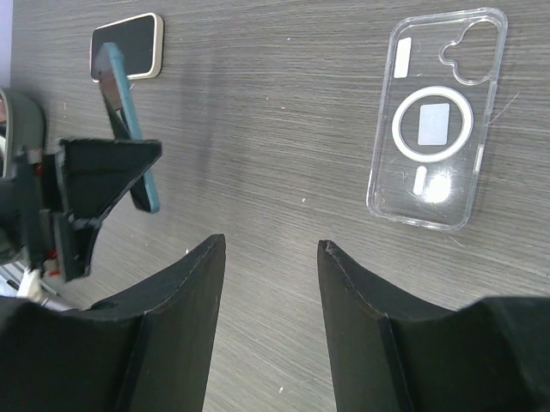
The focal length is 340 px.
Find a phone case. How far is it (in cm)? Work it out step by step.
Location: (434, 116)
Endpoints: (381, 104), (488, 123)
Size in pixels = √((488 − 381)² + (123 − 104)²) = 109 px
True size ≈ 7.7 cm
Distance from the camera = focal length × true size / size in pixels = 340 × 7.7 / 109 = 24.0 cm
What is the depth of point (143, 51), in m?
0.42
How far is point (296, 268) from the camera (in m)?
0.32
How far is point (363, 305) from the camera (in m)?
0.07
